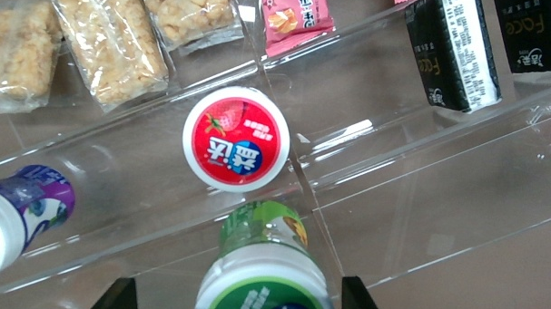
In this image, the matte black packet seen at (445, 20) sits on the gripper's right.
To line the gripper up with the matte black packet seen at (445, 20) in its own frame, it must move 0.127 m up.
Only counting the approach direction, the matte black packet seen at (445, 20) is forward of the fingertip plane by 0.058 m.
